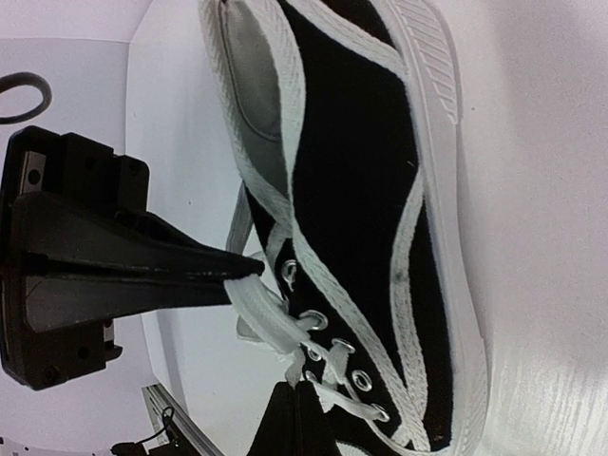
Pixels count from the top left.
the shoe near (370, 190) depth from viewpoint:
3.2 in
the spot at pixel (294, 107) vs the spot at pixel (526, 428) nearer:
the spot at pixel (294, 107)
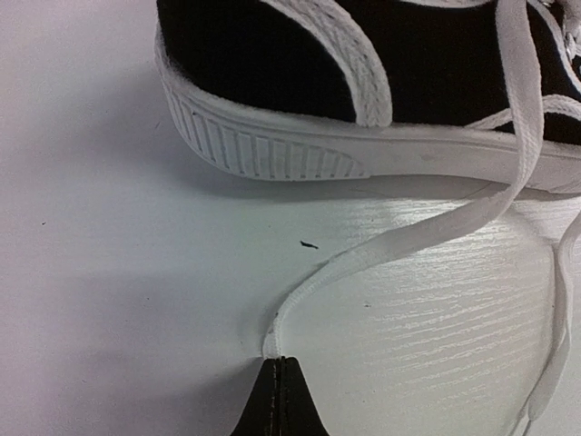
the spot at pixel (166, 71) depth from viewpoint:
2.8 in
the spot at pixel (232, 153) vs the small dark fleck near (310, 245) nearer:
the spot at pixel (232, 153)
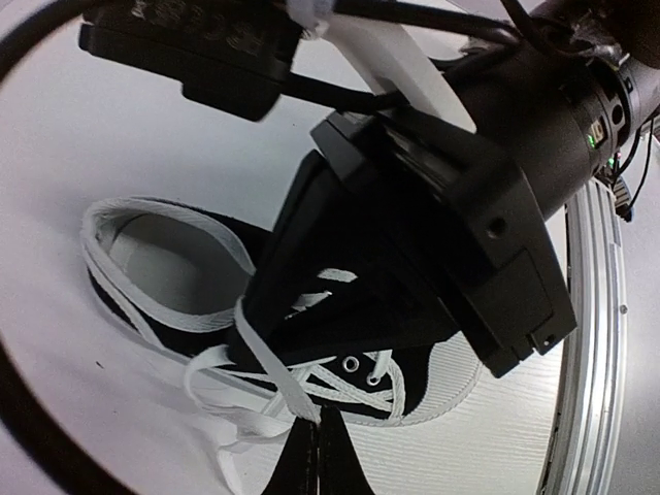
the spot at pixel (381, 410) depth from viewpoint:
7.0 in
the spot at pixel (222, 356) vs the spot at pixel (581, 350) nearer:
the spot at pixel (222, 356)
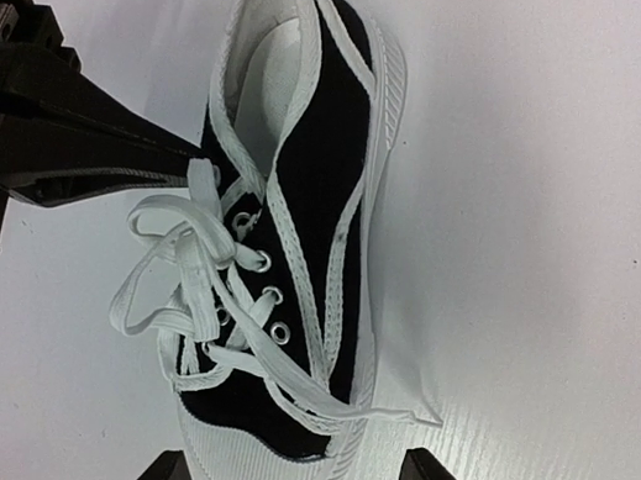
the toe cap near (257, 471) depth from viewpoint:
6.4 in
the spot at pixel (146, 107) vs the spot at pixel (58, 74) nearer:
the spot at pixel (58, 74)
